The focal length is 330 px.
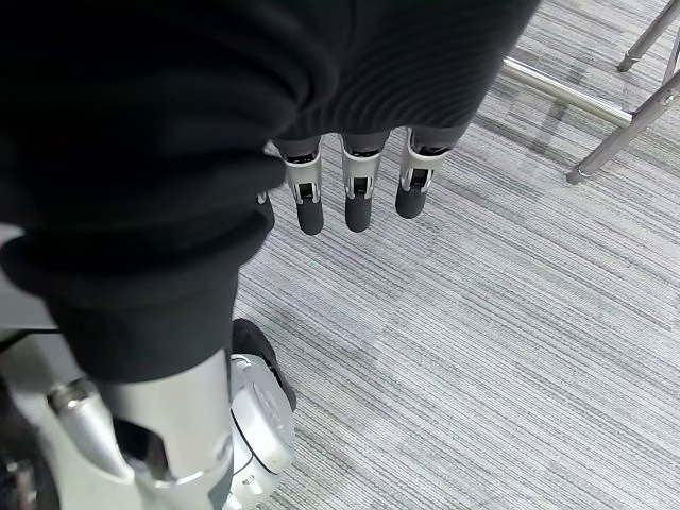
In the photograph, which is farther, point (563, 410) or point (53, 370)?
point (563, 410)

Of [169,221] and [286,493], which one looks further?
[286,493]

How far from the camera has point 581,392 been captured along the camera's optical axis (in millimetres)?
568

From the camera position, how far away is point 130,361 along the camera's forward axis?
7.5 centimetres

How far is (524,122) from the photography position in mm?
719

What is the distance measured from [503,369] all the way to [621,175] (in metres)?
0.491

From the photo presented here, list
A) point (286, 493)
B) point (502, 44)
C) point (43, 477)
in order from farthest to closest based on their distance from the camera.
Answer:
point (286, 493) > point (43, 477) > point (502, 44)

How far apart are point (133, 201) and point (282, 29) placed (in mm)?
35

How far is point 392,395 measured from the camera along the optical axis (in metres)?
0.567

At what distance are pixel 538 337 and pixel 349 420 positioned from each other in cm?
36.5

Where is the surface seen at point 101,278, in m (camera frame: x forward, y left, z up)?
(0.061, 0.041, -0.001)

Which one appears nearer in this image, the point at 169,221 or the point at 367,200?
the point at 169,221

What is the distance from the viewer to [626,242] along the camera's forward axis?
642 mm

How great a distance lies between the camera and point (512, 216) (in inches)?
25.76

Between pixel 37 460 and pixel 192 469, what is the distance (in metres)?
0.092

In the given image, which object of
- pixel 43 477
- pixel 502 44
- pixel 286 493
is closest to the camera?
pixel 502 44

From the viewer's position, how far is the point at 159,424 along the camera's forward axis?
90 mm

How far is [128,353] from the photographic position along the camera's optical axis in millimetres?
74

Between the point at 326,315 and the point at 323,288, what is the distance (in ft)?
0.161

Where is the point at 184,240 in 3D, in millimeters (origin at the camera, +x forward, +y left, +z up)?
(57, 24, 5)

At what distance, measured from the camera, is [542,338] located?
590 mm

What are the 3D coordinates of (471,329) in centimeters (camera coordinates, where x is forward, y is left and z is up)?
(59.4, -26.4, -10.4)

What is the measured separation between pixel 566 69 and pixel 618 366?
670mm
